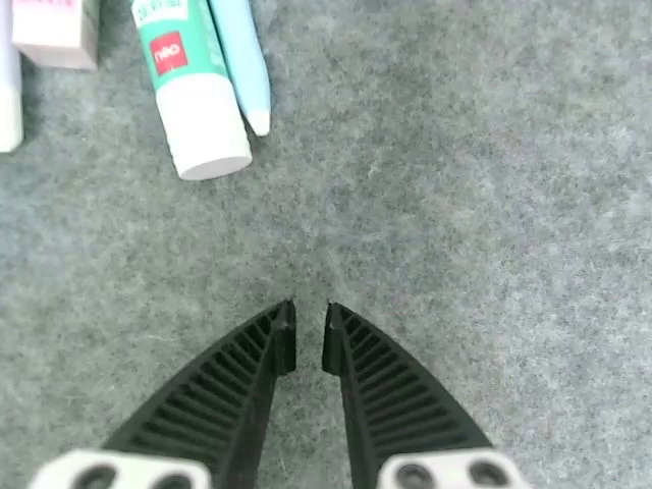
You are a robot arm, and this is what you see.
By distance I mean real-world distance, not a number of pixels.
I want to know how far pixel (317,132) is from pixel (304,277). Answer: 43 millimetres
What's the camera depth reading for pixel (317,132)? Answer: 138 millimetres
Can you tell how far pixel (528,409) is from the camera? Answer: 146 millimetres
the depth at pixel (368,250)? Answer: 139 millimetres
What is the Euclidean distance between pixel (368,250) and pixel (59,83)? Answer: 98 millimetres
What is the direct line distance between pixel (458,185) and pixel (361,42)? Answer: 54 millimetres
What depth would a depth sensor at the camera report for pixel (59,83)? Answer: 127 millimetres
